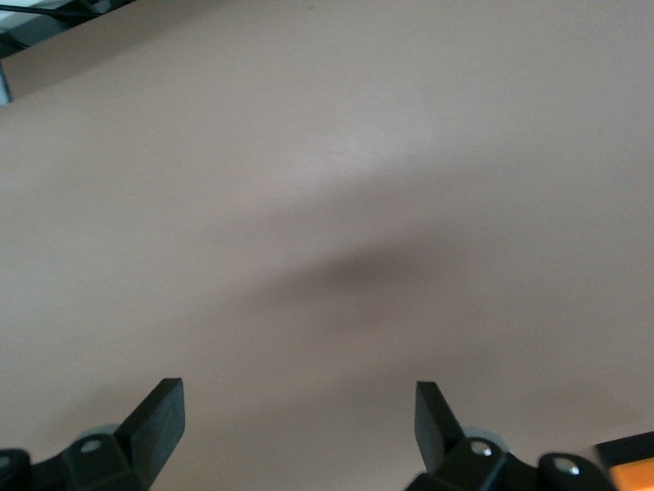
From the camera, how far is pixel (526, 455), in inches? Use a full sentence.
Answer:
Pixel (526, 455) appears at a camera distance of 16.9in.
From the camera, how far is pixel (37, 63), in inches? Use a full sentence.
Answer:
Pixel (37, 63) appears at a camera distance of 15.5in.
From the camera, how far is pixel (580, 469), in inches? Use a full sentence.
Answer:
Pixel (580, 469) appears at a camera distance of 3.6in.
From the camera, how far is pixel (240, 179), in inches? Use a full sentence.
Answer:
Pixel (240, 179) appears at a camera distance of 15.7in.
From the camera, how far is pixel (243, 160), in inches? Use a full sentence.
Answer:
Pixel (243, 160) appears at a camera distance of 15.6in.
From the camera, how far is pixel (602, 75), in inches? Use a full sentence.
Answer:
Pixel (602, 75) appears at a camera distance of 13.9in.
